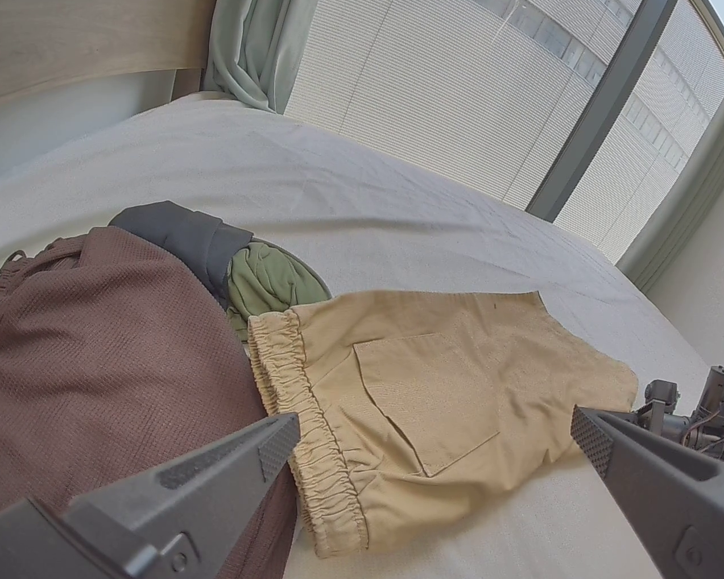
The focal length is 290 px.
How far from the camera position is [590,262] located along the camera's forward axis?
0.938m

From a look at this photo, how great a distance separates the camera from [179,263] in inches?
9.32

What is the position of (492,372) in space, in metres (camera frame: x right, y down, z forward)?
(0.142, 0.096, 0.301)

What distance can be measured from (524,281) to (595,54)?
4.367 ft

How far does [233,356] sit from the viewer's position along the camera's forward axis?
214mm

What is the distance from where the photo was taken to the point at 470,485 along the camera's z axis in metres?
0.178

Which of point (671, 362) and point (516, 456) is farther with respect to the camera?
point (671, 362)

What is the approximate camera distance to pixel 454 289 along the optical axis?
1.442ft

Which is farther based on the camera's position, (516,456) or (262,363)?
(516,456)

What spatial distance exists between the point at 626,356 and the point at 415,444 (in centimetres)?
57.3

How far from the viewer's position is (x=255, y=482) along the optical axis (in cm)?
7.3

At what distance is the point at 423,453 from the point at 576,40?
164.0 cm

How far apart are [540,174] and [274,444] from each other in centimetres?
161.0

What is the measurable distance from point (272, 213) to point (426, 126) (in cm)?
96.9

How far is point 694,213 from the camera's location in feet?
3.368

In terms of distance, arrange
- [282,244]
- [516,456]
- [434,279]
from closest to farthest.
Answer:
[516,456] → [282,244] → [434,279]

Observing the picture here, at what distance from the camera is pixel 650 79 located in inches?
30.73

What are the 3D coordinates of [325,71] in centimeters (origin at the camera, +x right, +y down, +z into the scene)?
(-17.6, -81.2, 95.8)

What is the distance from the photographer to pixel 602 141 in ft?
3.208

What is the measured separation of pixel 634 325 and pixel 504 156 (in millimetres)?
956

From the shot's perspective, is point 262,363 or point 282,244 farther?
point 282,244

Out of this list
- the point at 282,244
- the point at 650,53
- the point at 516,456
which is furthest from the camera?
the point at 650,53

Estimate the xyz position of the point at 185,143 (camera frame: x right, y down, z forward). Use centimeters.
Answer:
(-36.5, -27.8, 51.9)
